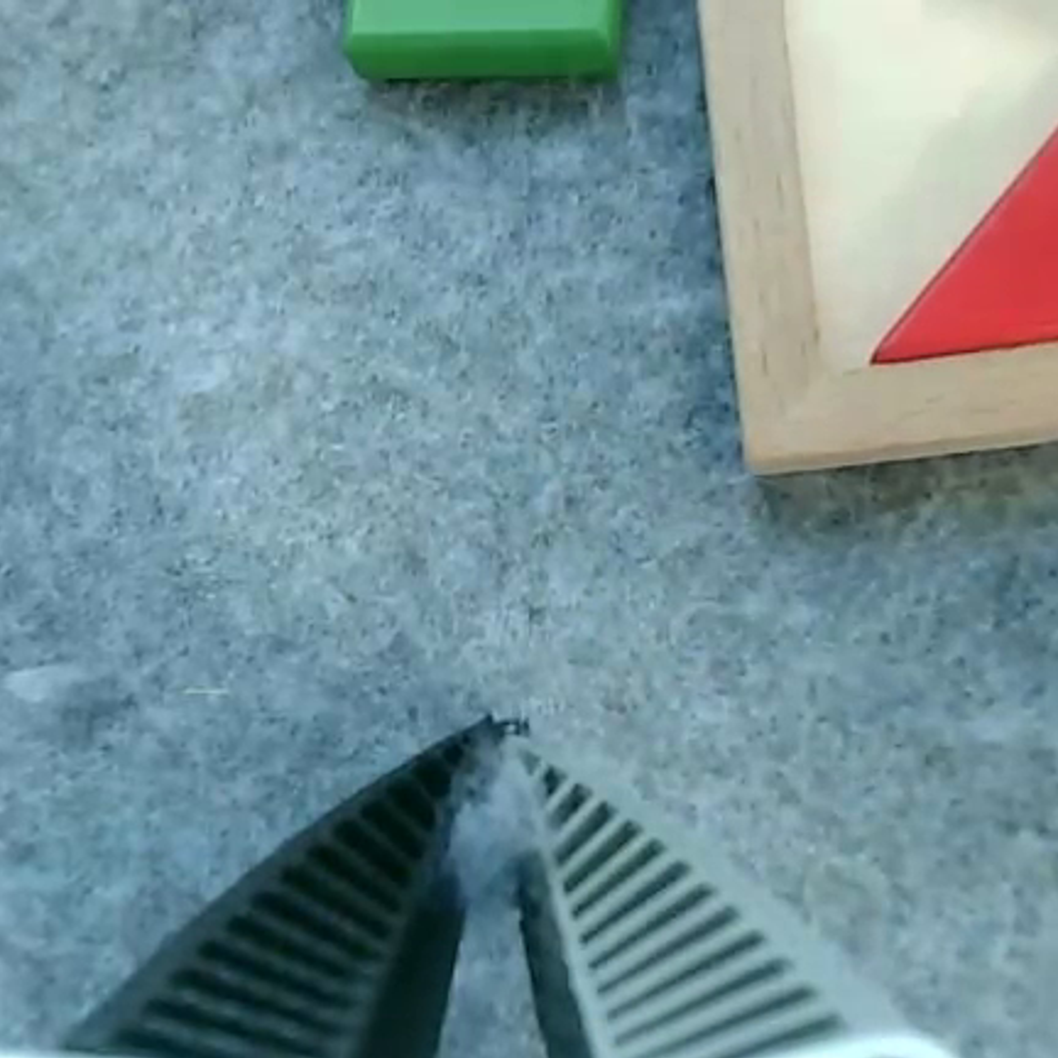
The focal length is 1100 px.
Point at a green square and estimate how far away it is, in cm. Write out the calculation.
Pixel: (395, 37)
Edges: (346, 40), (618, 40)
Apparent size = 618 - 346 = 272 px
Physical size ~ 3.5 cm
Depth = focal length * physical size / apparent size = 1100 * 3.5 / 272 = 14.2 cm
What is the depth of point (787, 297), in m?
0.13
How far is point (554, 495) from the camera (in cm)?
14.0
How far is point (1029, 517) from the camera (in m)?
0.13
